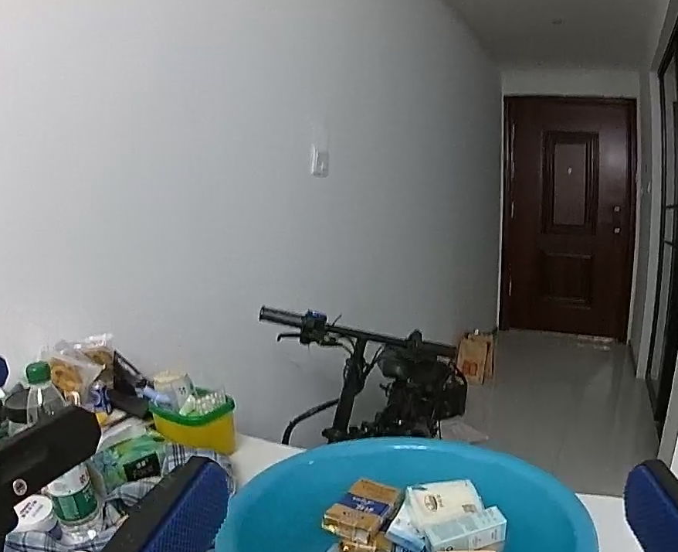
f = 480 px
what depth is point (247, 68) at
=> 48.3 in
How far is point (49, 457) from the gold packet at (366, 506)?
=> 16.0 in
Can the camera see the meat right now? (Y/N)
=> N
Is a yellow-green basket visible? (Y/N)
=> Y
